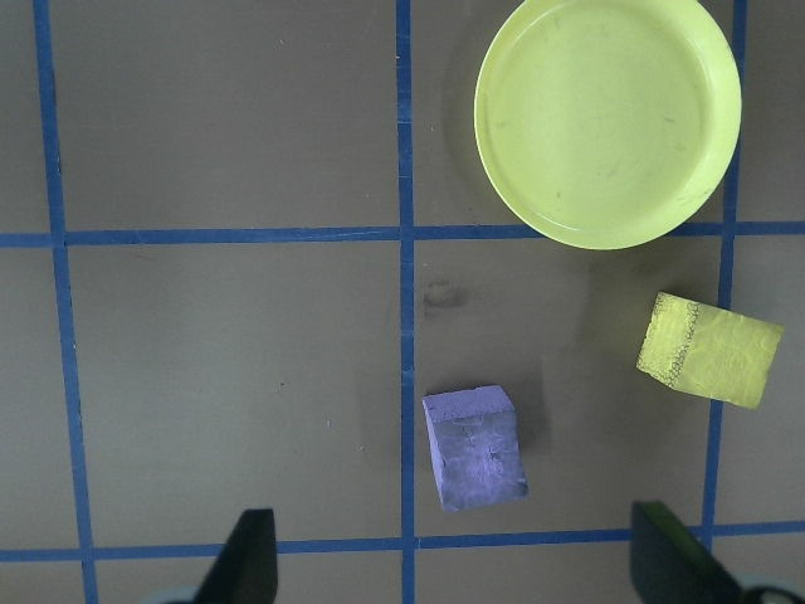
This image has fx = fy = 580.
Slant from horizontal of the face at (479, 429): 1°
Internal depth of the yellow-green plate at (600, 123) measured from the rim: 0.6 in
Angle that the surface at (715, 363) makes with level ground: 1°
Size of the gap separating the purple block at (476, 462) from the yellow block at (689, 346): 4.0 in
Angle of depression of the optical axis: 81°
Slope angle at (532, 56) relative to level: 5°
